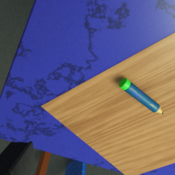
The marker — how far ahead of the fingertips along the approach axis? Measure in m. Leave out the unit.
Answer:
0.13
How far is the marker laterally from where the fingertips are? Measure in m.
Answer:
0.04 right
